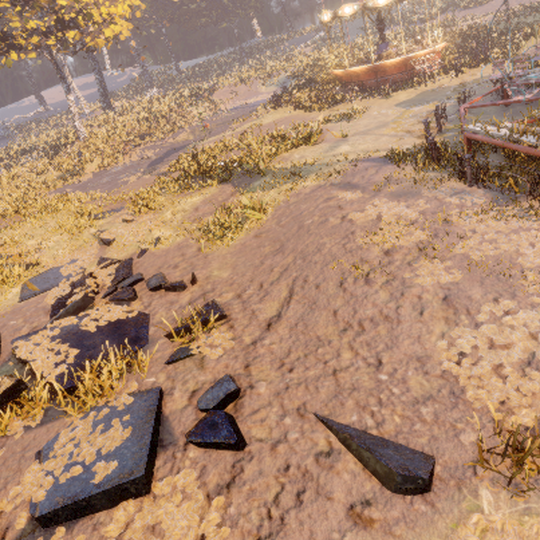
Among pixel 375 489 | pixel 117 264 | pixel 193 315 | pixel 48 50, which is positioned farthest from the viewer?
pixel 48 50

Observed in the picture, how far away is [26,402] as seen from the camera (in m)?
6.89

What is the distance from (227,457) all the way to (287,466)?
76cm

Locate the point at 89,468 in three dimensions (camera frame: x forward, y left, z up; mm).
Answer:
(5613, 2180, -2331)

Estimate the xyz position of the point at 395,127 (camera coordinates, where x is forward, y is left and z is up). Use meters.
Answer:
(16.00, -4.91, 5.58)

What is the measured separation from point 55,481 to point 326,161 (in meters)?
11.1

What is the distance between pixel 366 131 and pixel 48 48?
2481 centimetres

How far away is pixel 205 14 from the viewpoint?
58716 mm

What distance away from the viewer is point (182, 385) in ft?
21.8

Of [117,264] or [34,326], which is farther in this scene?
[117,264]

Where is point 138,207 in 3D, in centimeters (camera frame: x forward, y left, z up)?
(1477, 456, 227)

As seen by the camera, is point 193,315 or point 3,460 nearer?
point 3,460

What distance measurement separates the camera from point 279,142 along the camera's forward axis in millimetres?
16567

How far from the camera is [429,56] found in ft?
80.8

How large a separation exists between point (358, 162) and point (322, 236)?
4.69 m

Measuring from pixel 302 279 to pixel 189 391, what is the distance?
2.76 metres

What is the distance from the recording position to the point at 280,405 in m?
5.83

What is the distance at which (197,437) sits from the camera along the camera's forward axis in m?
5.57

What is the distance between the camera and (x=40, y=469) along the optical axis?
5909 mm

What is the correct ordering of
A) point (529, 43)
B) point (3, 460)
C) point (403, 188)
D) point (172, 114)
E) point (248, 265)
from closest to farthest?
point (3, 460)
point (248, 265)
point (403, 188)
point (529, 43)
point (172, 114)

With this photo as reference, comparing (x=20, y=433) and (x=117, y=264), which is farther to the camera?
(x=117, y=264)

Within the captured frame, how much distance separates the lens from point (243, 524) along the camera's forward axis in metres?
4.66

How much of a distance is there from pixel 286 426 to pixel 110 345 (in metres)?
3.91
